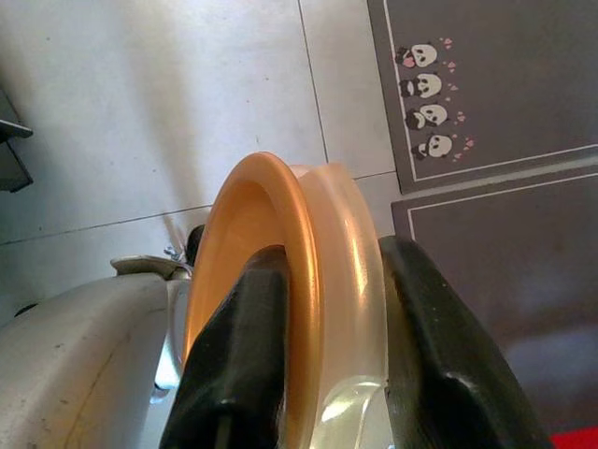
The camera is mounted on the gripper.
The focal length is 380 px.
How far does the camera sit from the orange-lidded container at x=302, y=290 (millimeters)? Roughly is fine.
Roughly 77 millimeters
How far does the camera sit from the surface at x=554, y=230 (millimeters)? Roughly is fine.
Roughly 652 millimeters
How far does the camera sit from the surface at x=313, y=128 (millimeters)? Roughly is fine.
Roughly 628 millimeters
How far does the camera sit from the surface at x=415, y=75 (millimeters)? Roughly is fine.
Roughly 625 millimeters
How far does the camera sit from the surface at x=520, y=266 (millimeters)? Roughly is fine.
Roughly 655 millimeters
